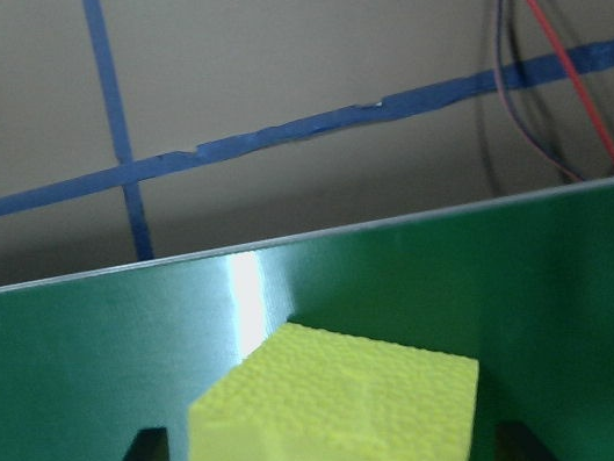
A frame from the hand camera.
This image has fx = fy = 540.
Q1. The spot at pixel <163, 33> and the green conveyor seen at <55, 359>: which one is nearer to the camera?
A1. the green conveyor seen at <55, 359>

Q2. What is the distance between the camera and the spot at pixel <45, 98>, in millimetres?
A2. ~261 millimetres

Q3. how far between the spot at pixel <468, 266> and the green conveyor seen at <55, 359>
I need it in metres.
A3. ~0.146 metres

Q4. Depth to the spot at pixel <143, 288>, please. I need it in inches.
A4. ~6.9 inches

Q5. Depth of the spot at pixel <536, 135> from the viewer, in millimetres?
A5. ~206 millimetres

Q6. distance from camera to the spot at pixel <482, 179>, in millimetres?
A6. ~213 millimetres

